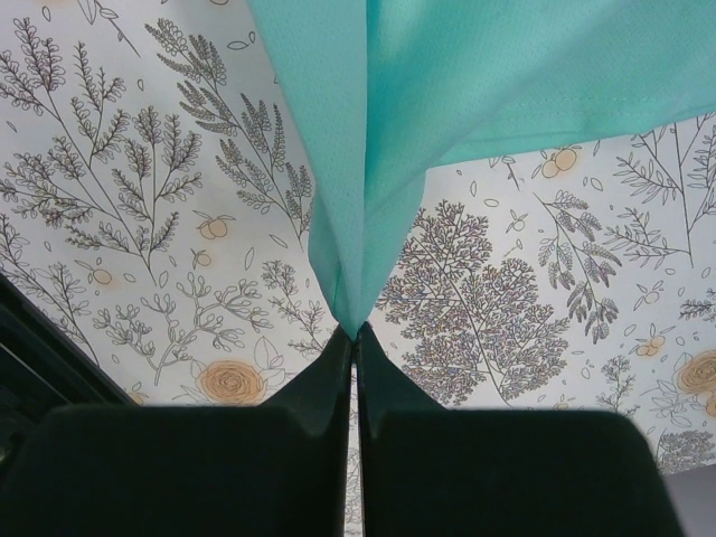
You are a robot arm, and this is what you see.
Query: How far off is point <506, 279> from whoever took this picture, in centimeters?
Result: Approx. 23.5 centimeters.
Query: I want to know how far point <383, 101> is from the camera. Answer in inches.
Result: Approx. 6.3 inches.
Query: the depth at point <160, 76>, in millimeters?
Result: Approx. 175 millimeters.
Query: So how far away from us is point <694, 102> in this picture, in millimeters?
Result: Approx. 181 millimeters.
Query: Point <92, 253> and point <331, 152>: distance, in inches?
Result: Approx. 6.0 inches.
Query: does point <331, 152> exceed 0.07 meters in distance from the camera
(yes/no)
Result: Yes.
